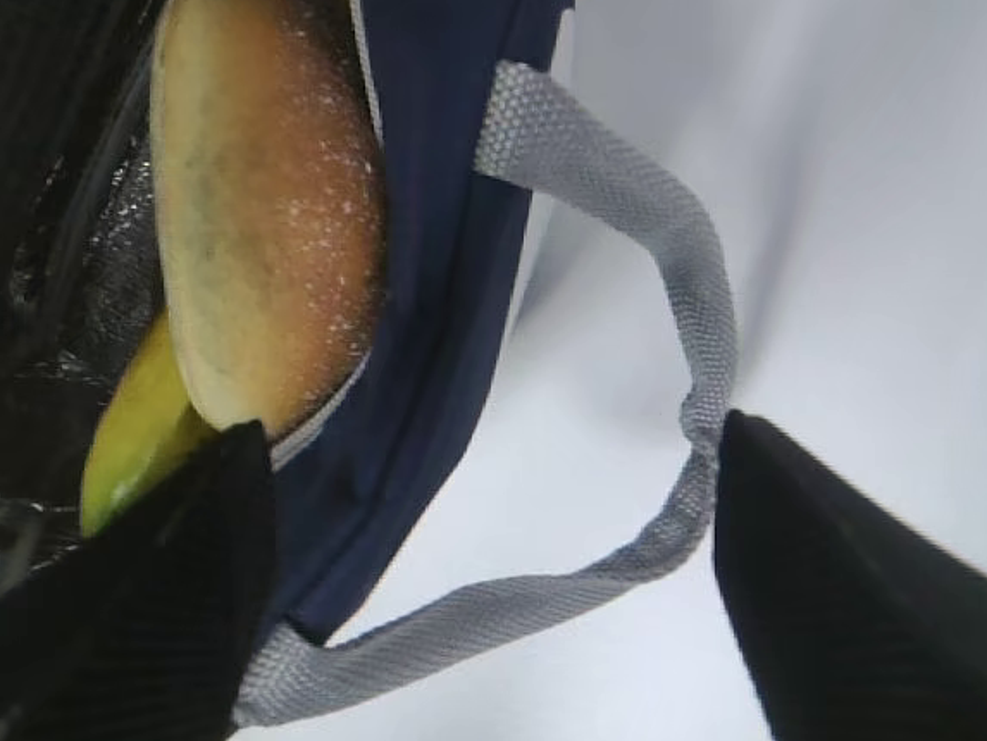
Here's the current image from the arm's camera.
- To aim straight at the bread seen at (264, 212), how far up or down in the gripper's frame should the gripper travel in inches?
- 0.8 in up
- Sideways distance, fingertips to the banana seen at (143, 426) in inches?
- 3.4 in left
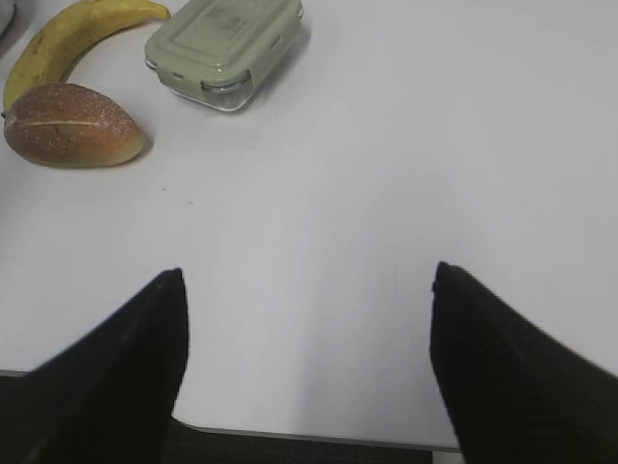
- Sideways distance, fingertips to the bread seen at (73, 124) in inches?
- 7.0 in left
